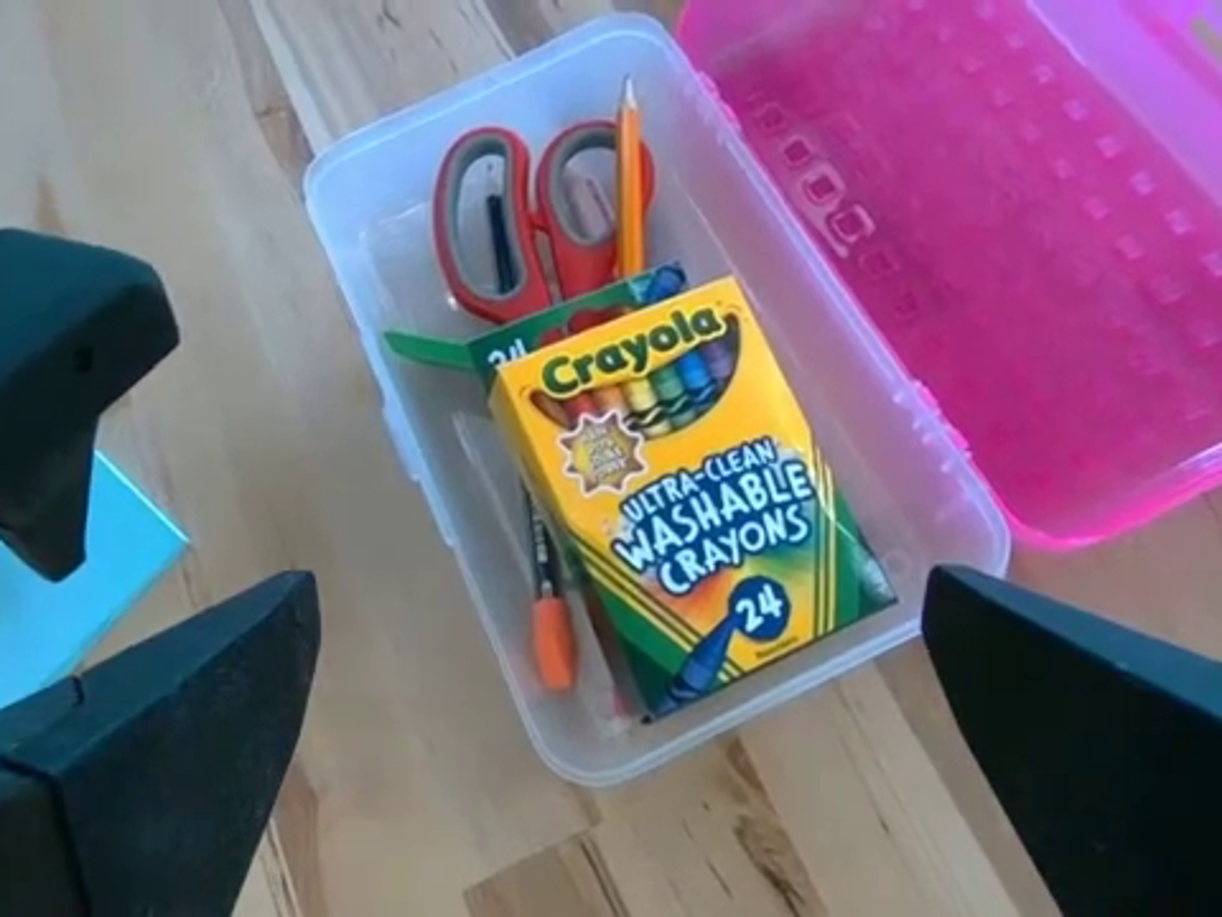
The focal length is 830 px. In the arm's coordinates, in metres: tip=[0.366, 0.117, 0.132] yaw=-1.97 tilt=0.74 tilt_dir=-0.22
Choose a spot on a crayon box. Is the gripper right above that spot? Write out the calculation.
Crayon box: pixel (650, 419)
Where the gripper would land: (658, 680)
Gap right in the picture ~ 0.001 m
Gap up in the picture ~ 0.064 m
Picture right, in the arm's axes = (cos(yaw), sin(yaw)) = (cos(-1.97), sin(-1.97)) = (-0.389, -0.921)
Picture up, in the arm's axes = (-sin(yaw), cos(yaw)) = (0.921, -0.389)
Move = gap right * picture right + gap up * picture up = 0.001 * (-0.389, -0.921) + 0.064 * (0.921, -0.389) = (0.059, -0.026) m
Goal = tip + move = (0.366, 0.117) + (0.059, -0.026) = (0.425, 0.091) m
Length of the move = sqrt(0.059**2 + (-0.026)**2) = 0.064 m
Lined up (within 0.02 m)? 0.064 >= 0.02, so no
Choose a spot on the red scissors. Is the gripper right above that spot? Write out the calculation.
Red scissors: pixel (581, 250)
Where the gripper would land: (658, 680)
Gap right in the picture ~ -0.019 m
Gap up in the picture ~ 0.133 m
Picture right, in the arm's axes = (cos(yaw), sin(yaw)) = (cos(-1.97), sin(-1.97)) = (-0.389, -0.921)
Picture up, in the arm's axes = (-sin(yaw), cos(yaw)) = (0.921, -0.389)
Move = gap right * picture right + gap up * picture up = -0.019 * (-0.389, -0.921) + 0.133 * (0.921, -0.389) = (0.130, -0.034) m
Goal = tip + move = (0.366, 0.117) + (0.130, -0.034) = (0.496, 0.083) m
Length of the move = sqrt(0.130**2 + (-0.034)**2) = 0.134 m
Lined up (within 0.02 m)? 0.134 >= 0.02, so no
